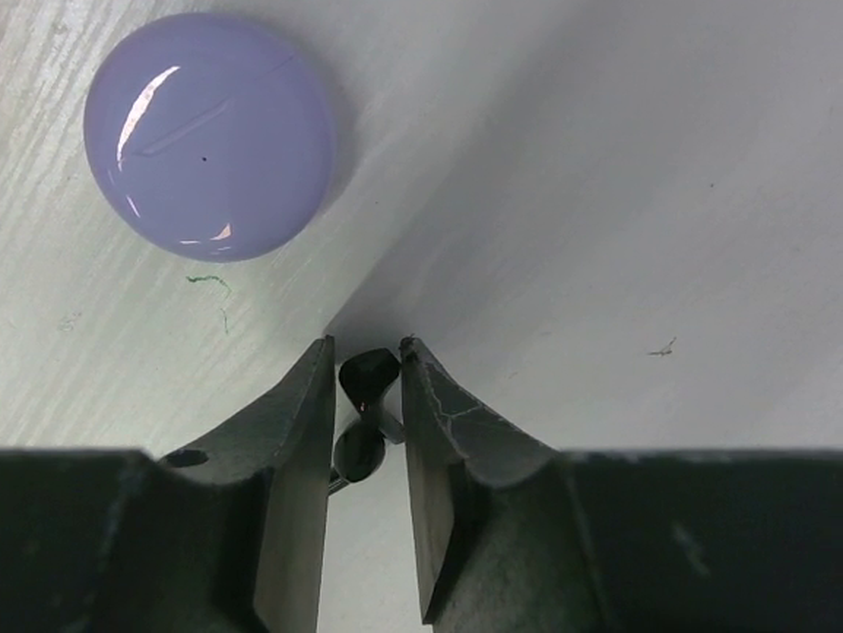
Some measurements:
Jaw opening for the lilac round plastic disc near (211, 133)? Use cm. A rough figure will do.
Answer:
5 cm.
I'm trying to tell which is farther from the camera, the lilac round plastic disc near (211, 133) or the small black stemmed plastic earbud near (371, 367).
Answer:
The small black stemmed plastic earbud.
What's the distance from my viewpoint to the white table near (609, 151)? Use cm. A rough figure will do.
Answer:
13 cm.
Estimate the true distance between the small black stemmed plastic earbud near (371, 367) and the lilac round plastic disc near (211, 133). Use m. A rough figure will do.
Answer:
0.07 m.
